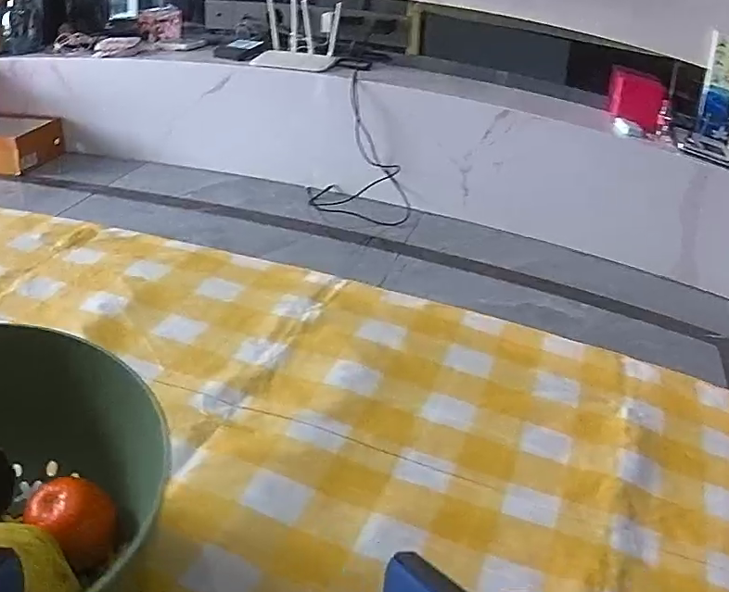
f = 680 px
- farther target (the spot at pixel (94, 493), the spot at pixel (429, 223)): The spot at pixel (429, 223).
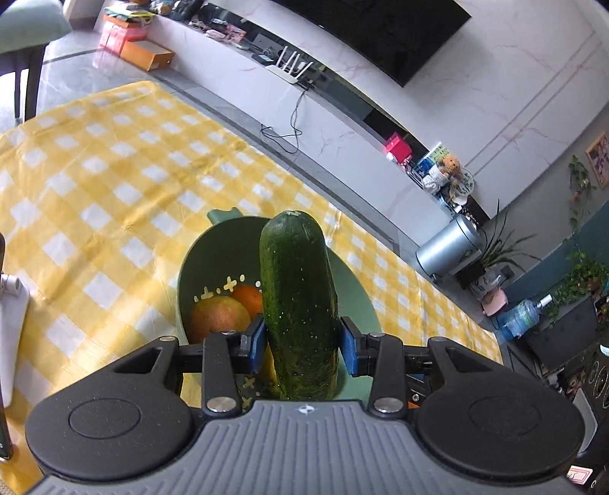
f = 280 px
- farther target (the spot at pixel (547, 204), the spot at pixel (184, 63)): The spot at pixel (547, 204).
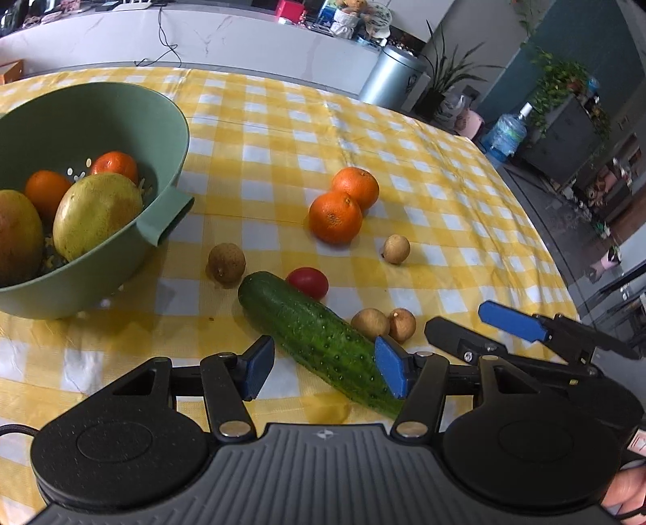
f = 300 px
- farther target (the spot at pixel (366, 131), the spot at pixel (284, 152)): The spot at pixel (366, 131).
